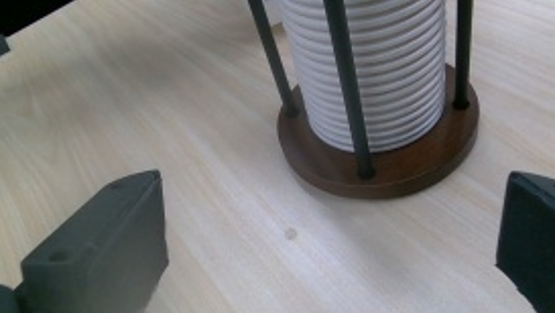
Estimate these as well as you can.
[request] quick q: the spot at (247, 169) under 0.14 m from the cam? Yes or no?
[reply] No.
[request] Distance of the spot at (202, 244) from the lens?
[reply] 22.2 cm.
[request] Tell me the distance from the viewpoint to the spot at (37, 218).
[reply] 26.8 cm.
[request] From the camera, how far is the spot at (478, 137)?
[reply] 22.1 cm.
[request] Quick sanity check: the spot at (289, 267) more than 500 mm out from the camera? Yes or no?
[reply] No.
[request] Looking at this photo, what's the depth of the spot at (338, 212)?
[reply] 21.3 cm.
